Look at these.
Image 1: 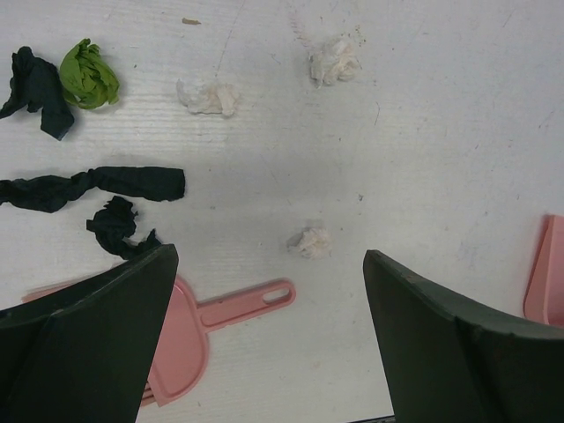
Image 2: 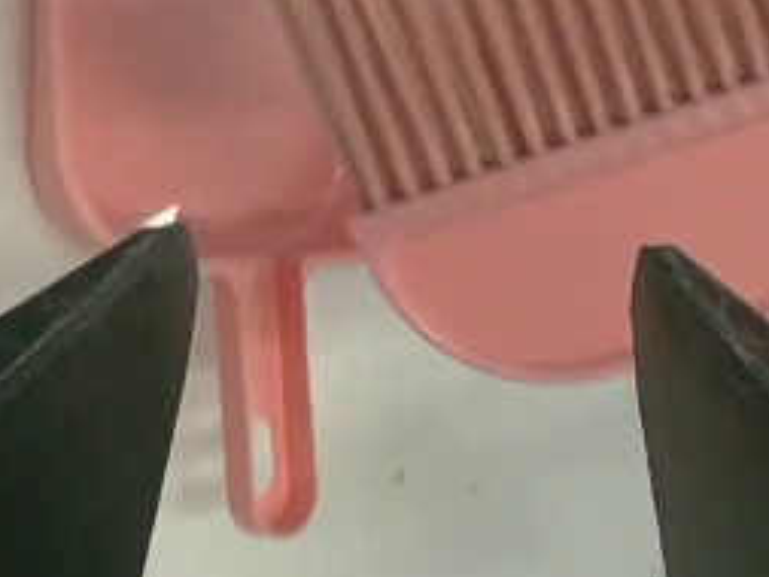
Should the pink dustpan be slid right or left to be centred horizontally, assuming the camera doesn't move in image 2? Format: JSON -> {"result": "right"}
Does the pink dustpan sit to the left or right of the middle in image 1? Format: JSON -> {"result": "right"}
